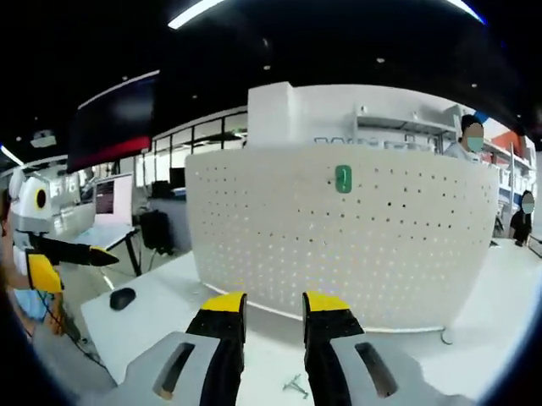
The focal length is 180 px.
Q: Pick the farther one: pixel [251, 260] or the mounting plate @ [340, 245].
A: Pixel [251, 260]
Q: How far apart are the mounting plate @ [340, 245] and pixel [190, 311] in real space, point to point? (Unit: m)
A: 0.381 m
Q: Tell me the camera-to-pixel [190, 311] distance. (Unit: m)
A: 0.358 m
